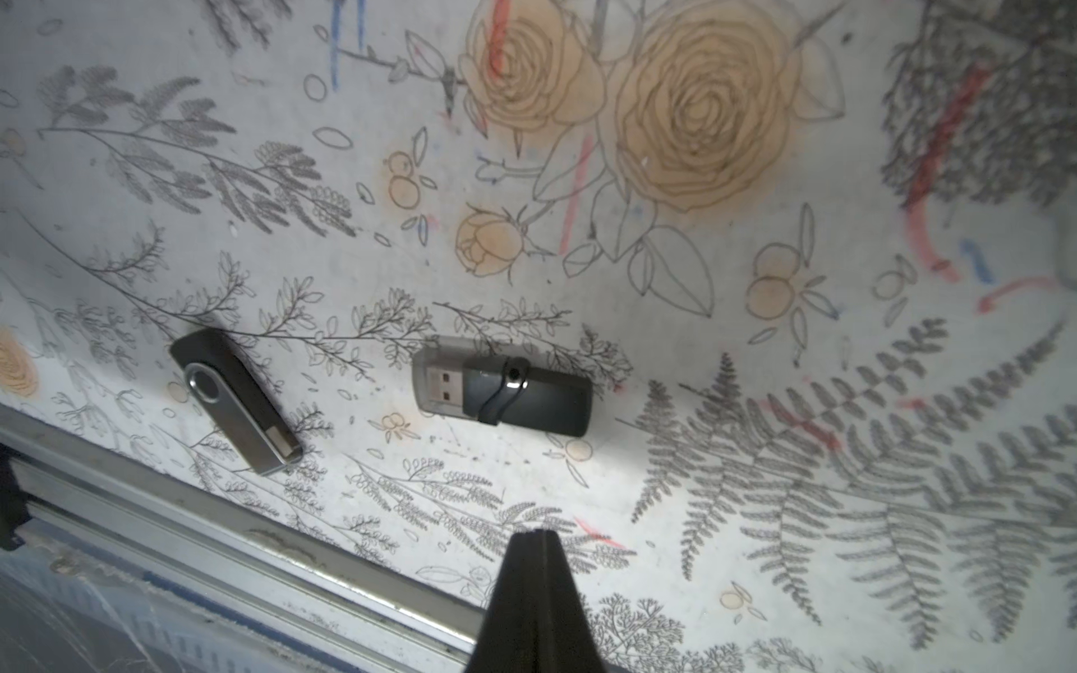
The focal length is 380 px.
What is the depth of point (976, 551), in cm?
10.5
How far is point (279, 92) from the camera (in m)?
0.10
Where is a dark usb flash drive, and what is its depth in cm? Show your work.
Position in the image: (488, 388)
Edge pixels: (413, 377), (591, 403)
Apparent size = √((591 - 413)² + (403 - 377)²) = 180 px
Real size ≈ 5.3 cm
Distance from the camera = focal length · real size / apparent size = 380 · 5.3 / 180 = 11.2 cm
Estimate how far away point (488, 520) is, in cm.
14.0
